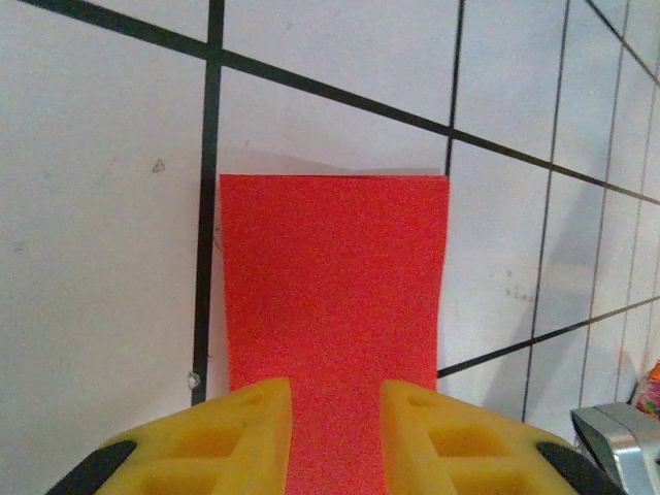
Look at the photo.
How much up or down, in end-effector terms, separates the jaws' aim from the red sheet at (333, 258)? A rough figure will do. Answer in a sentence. The red sheet is 1 cm up.
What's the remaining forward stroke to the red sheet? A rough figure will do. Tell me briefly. Around 5 cm to go.
